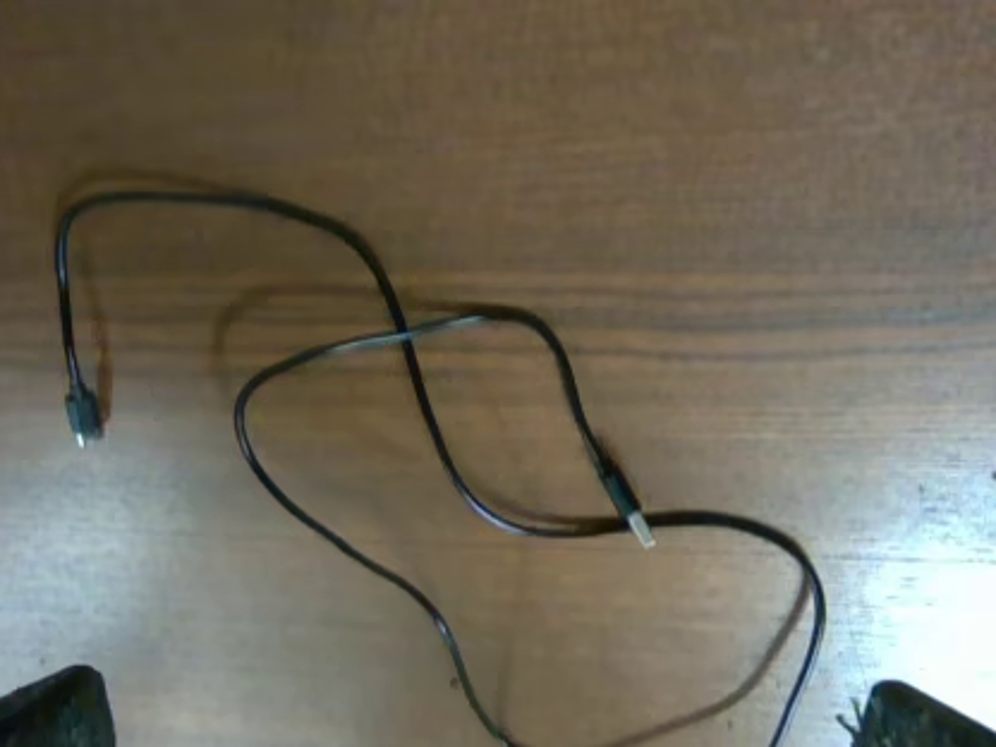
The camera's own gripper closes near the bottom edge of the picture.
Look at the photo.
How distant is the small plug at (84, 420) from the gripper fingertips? Distance is 0.274 m.
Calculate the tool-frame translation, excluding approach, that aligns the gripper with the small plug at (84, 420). It's 0.165 m left and 0.055 m down in the gripper's frame.
